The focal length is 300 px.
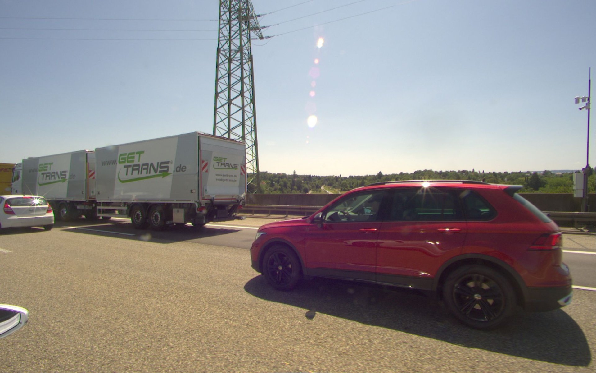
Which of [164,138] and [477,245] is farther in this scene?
[164,138]

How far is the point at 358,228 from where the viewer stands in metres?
4.10

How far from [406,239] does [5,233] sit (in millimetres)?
14795

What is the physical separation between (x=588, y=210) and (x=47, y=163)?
26698 mm

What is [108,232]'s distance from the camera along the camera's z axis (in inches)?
467

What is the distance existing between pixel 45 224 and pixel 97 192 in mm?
2372

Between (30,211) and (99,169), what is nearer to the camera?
(30,211)

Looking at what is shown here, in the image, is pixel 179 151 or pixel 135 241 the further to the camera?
pixel 179 151

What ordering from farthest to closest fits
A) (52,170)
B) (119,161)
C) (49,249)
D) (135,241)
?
(52,170) > (119,161) > (135,241) > (49,249)

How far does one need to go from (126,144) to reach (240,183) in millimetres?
5460

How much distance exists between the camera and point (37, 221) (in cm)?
1244

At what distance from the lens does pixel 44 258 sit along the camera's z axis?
281 inches

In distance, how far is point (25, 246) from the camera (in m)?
8.74

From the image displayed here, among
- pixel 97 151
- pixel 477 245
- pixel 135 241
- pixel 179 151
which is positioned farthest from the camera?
pixel 97 151

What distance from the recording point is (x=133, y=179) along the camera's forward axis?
13177 mm

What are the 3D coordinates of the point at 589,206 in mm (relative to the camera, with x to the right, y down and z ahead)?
(11391, 536, 11943)

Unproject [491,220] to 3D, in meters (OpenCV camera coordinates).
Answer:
(2.14, 0.30, 3.37)

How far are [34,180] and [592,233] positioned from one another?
27920 millimetres

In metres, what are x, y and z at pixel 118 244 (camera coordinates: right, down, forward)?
(-5.41, 1.51, 9.16)

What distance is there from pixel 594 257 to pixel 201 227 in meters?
12.9

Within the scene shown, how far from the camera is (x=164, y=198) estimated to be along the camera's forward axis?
12049 mm

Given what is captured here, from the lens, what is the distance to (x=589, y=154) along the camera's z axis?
11.8m

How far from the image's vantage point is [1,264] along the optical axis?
6571 millimetres
